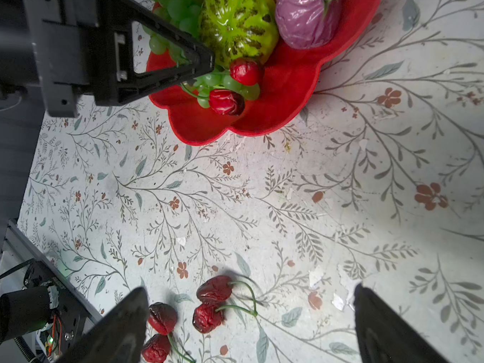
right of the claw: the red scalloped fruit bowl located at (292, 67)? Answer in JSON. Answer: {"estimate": true}
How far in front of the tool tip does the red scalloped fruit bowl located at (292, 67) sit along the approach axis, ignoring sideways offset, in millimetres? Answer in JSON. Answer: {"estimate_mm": 189}
